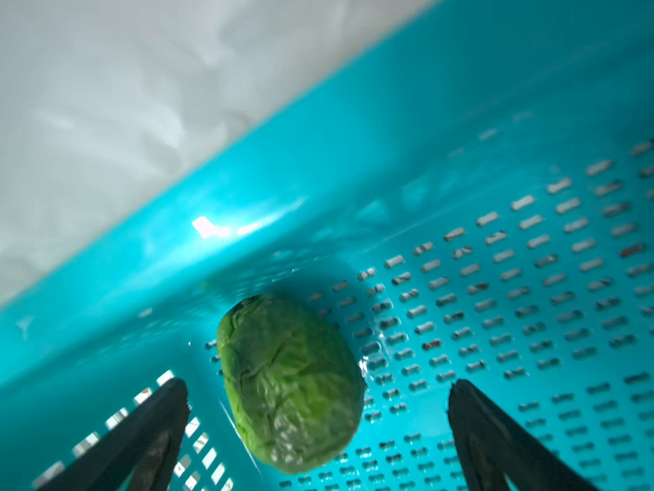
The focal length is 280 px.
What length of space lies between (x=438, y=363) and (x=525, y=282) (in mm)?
56

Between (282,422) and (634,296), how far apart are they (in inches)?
6.29

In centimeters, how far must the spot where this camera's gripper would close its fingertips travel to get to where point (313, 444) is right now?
3.7

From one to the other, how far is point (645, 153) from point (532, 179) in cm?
3.9

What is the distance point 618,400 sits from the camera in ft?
0.440

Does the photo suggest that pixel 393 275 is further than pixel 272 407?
Yes

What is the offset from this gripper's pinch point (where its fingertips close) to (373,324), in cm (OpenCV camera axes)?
(2.8, -0.9, 5.2)

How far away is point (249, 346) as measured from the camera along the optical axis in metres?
0.121

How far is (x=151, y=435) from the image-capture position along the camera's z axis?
0.075m

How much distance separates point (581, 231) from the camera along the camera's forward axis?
4.76 inches

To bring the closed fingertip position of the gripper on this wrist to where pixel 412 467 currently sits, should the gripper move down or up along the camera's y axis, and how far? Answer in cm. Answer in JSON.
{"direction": "down", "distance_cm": 7.1}

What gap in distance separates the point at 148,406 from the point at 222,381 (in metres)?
0.106

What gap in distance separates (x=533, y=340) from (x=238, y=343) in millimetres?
139

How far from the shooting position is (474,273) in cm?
13.3

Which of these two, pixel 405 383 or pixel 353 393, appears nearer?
pixel 353 393

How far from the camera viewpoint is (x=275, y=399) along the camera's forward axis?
117 mm

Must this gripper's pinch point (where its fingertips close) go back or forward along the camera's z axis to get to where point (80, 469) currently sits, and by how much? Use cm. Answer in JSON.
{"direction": "back", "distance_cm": 3.7}

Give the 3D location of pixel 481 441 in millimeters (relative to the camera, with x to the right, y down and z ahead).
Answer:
(43, 52, 80)

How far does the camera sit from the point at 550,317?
13.2 cm

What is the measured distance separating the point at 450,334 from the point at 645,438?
9.7cm

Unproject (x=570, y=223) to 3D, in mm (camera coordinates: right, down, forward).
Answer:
(104, -9, 121)

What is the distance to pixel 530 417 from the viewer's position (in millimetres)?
143

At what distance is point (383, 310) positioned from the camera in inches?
5.72

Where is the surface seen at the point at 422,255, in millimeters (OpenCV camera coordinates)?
(46, 4, 135)
